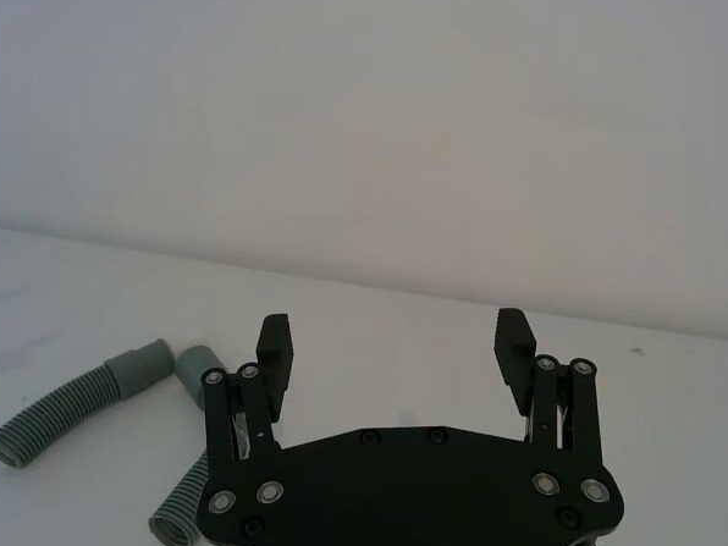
How far away from the viewer does the point at (550, 524) sit?
Answer: approximately 9.4cm
Give me the range from the camera to the point at (349, 115).
Answer: approximately 37.8cm
How far would I have to move to get from the point at (387, 196) to the point at (525, 465) in a straight line?
Answer: approximately 32.0cm
Estimate depth: the point at (11, 89).
Answer: approximately 44.4cm
Is the point at (525, 465) more remote from the camera than the point at (145, 123)? Answer yes or no.
Answer: no
